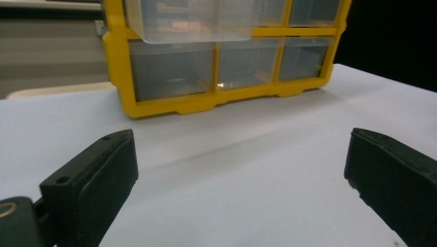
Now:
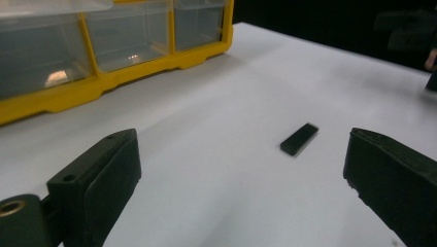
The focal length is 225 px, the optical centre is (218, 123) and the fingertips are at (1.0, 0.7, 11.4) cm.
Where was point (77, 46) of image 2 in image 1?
[205, 68]
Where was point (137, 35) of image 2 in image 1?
[245, 65]
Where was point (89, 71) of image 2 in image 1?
[209, 87]
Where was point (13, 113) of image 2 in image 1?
[156, 110]
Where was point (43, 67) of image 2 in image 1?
[178, 81]
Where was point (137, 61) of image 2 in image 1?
[245, 85]
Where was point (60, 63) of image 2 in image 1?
[188, 79]
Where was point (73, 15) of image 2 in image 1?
[212, 44]
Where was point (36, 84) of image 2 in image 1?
[173, 92]
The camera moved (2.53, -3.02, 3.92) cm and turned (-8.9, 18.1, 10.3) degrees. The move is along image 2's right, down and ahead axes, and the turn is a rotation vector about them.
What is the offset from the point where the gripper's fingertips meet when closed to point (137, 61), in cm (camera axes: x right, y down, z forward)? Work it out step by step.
In image 1: (245, 85)
Lens distortion: small
Without the rotation = (245, 85) rotated by (8.9, -18.1, -10.3) degrees = (162, 49)
Parallax in x = 162 − 137 = 25 px
Pixels from centre = 162 − 218 = -56 px
Depth = (focal length × move right − pixels from centre × move ahead) ÷ parallax = (225 × 2.53 − (-56) × 3.92) ÷ 25 = (569.25 − (-219.52)) ÷ 25 = 788.77 ÷ 25 = 31.6 cm
Right of the camera ≈ -11.5 cm
Down from the camera ≈ -8.9 cm
Offset = (right, down, depth) − fingertips = (-11.5, -8.9, 31.6) − (1.0, 0.7, 11.4) = (-12.5, -9.6, 20.2) cm
Is that point where the fingertips would close? no
